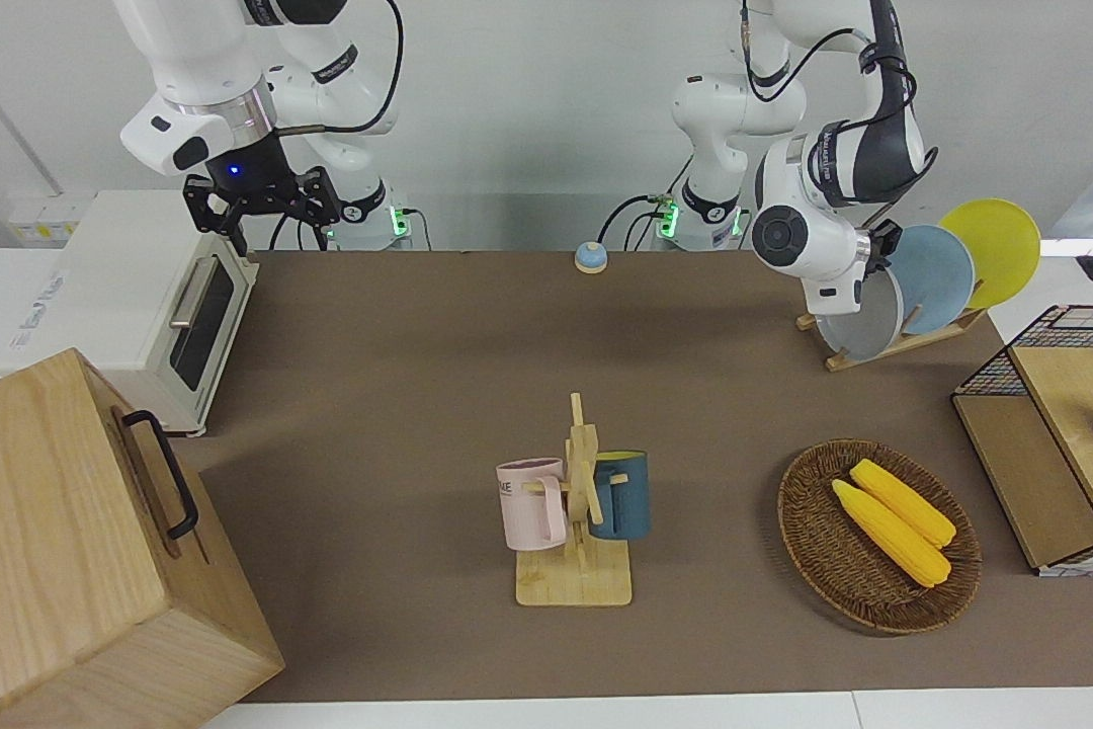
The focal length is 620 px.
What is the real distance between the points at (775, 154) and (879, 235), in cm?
24.0
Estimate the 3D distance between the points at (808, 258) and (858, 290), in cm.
14.6
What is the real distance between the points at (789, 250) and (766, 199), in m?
0.077
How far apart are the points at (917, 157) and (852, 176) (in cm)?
6.6
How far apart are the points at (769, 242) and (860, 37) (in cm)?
25.7
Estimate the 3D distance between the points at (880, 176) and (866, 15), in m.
0.201
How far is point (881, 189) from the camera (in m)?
0.696
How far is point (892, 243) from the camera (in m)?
0.908
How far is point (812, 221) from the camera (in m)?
0.717
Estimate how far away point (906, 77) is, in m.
0.722
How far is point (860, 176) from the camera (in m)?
0.700
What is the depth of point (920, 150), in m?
0.690
